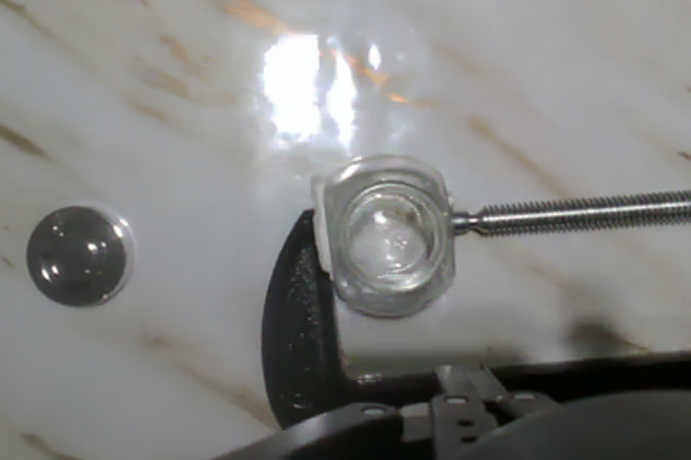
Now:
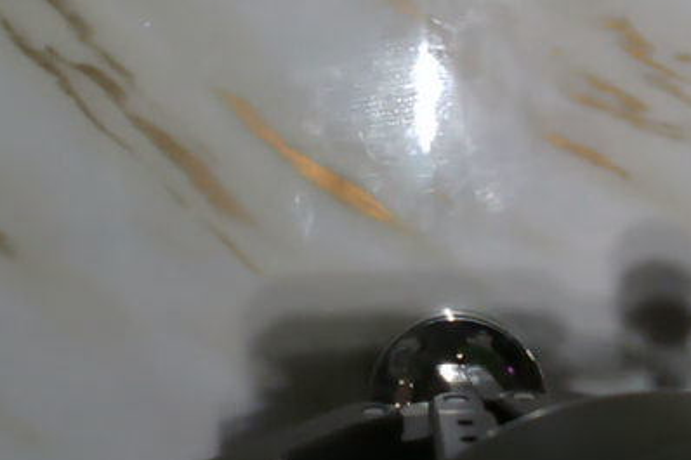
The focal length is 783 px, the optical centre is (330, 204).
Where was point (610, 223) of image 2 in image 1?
[168, 153]
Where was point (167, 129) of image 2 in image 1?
out of view
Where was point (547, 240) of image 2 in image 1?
[134, 164]
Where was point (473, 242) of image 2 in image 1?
[92, 167]
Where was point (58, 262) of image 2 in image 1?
out of view
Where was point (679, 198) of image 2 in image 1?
[206, 137]
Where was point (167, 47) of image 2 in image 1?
out of view
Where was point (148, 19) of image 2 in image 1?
out of view
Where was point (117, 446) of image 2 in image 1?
out of view
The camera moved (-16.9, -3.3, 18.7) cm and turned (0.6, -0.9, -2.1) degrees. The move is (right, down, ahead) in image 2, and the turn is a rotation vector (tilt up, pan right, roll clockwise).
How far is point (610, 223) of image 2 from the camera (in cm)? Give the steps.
In image 1: (168, 153)
Lens distortion: small
Corrected for the turn = (168, 153) rotated by (-0.6, 0.9, 2.1) degrees = (183, 156)
Parallax in x = 183 - 610 = -427 px
Pixels from centre = 183 - 330 = -147 px
Depth = (focal length * move right - pixels from centre * move ahead) / parallax = (783 * (-16.9) - (-147) * 18.7) / (-427) = (-13232.7 - (-2748.9)) / (-427) = -10483.8 / (-427) = 24.6 cm
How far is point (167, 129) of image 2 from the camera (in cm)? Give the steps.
In image 1: out of view, so can't triangulate
Estimated depth: about 25.2 cm
